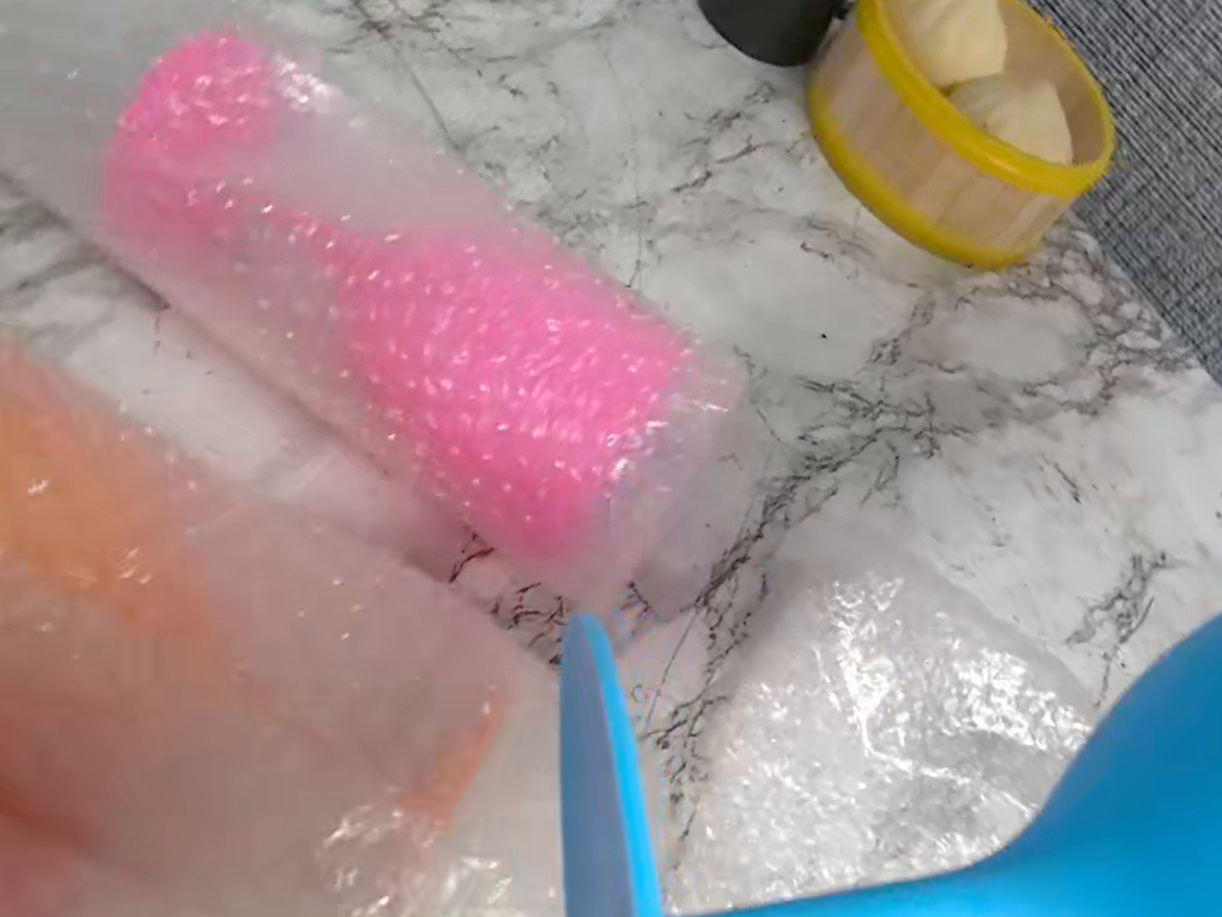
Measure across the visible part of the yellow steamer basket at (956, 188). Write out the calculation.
Actual size ≈ 14.4 cm
Opposite edges: (849, 15), (1062, 212)
Size in the image = sqrt((1062 - 849)^2 + (212 - 15)^2) = 290 px
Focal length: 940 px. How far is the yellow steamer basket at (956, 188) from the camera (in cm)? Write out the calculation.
Distance from the camera = focal length * actual size / size in the image = 940 * 14.4 / 290 = 46.7 cm
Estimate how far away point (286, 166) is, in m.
0.27
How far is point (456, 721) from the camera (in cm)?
20.9
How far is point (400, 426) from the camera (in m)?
0.27
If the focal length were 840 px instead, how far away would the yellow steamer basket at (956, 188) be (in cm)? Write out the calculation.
Distance from the camera = focal length * actual size / size in the image = 840 * 14.4 / 290 = 41.7 cm
